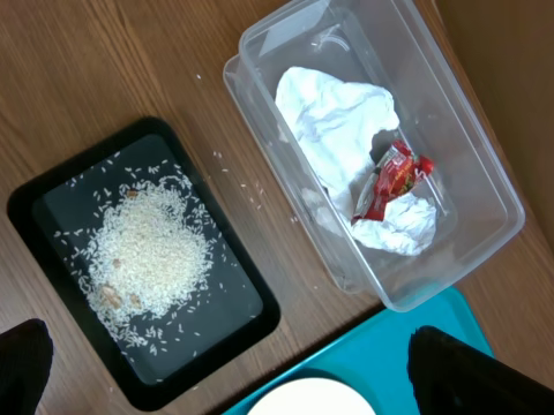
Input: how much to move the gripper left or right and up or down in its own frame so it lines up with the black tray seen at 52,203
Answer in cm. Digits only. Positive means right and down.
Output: -19.8, 10.2
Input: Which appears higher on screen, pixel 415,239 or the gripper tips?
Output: pixel 415,239
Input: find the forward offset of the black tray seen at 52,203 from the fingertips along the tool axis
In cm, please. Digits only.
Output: 29.8
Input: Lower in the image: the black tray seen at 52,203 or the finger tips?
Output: the finger tips
